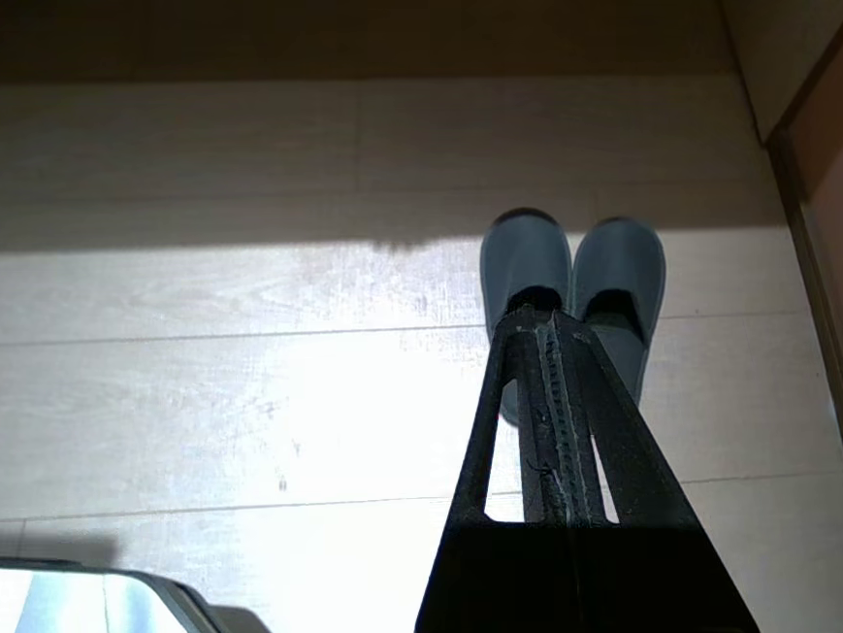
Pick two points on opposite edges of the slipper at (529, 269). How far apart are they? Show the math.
True span ≈ 10.7 cm
Endpoints: (480, 276), (569, 265)
Span in pixels = √((569 − 480)² + (276 − 265)²) = 90 px
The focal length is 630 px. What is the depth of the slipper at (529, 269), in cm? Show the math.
Distance = focal length × true span ÷ span in pixels = 630 × 10.7 ÷ 90 = 74.9 cm
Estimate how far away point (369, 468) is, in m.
0.67
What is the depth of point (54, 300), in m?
0.73
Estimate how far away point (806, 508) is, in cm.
67.9
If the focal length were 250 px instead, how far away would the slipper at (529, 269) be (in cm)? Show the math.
Distance = focal length × true span ÷ span in pixels = 250 × 10.7 ÷ 90 = 29.7 cm
